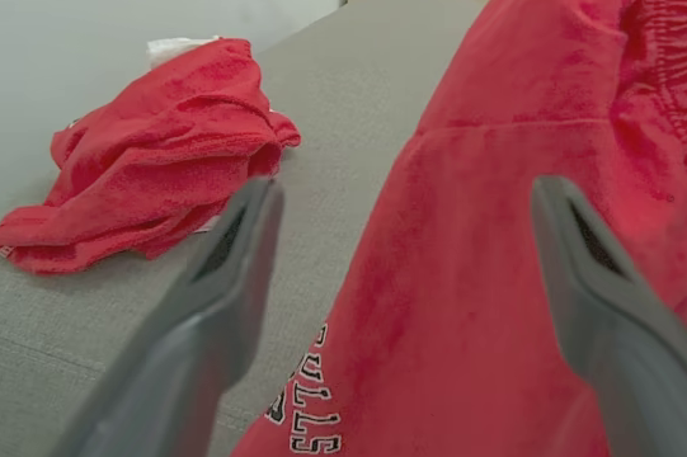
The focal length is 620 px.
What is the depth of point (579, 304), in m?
0.083
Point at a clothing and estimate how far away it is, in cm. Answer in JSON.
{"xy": [161, 152], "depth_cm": 36.6}
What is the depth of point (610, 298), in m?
0.079
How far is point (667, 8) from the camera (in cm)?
17.6
